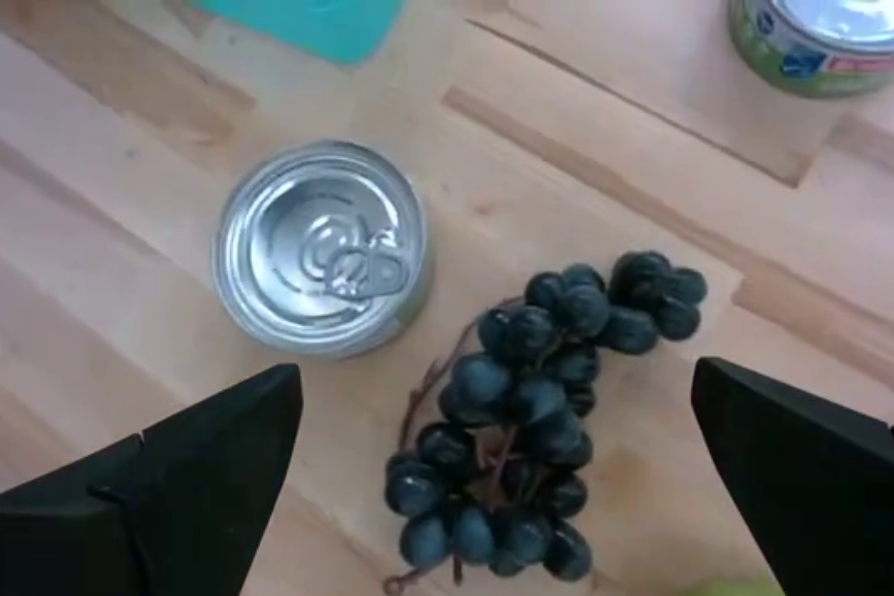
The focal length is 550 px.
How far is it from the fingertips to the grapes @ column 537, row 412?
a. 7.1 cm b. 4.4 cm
a
